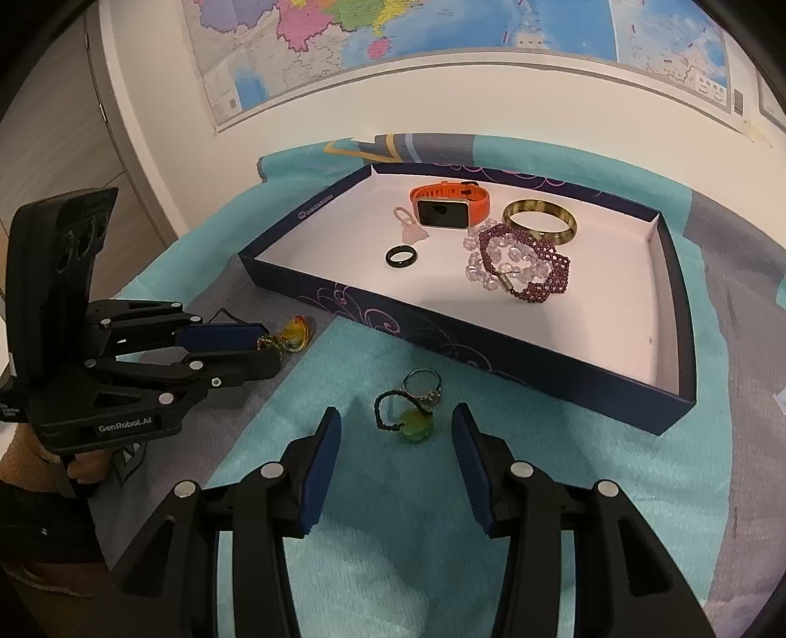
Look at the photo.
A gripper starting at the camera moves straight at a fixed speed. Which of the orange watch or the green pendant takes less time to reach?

the green pendant

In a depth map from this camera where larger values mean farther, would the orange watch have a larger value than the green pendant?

yes

